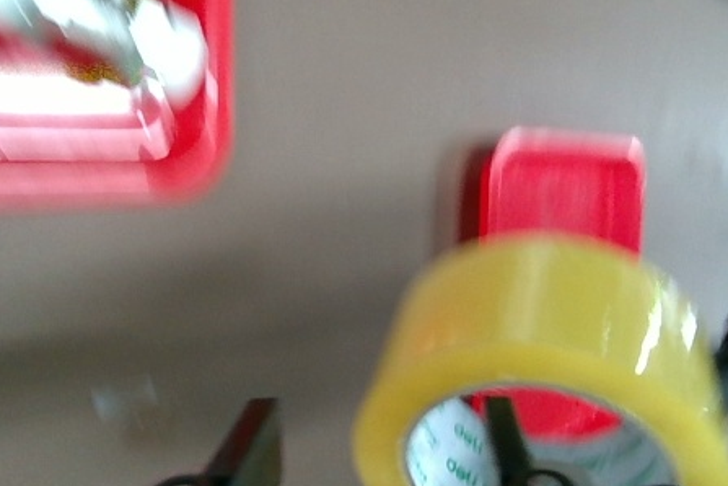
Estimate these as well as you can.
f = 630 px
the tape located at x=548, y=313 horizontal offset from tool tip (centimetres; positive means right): +4.1
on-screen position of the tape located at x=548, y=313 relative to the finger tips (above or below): above
